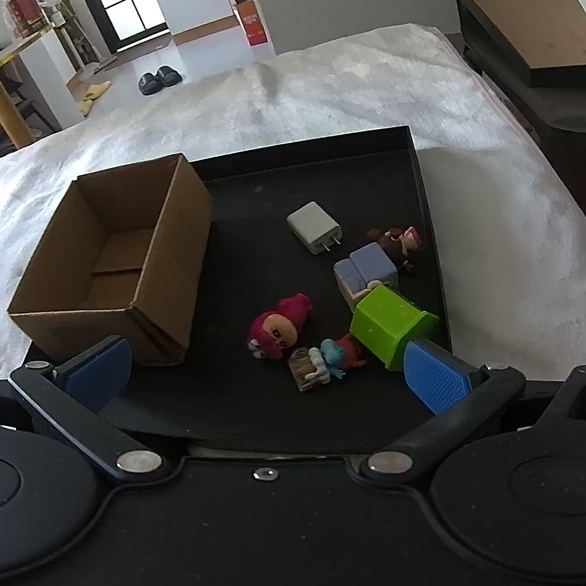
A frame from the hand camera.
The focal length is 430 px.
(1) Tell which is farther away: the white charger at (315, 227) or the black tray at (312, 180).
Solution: The black tray.
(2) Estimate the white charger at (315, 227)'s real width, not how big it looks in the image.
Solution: 2.0 in.
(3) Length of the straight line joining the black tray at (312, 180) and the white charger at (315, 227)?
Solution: 3.7 in.
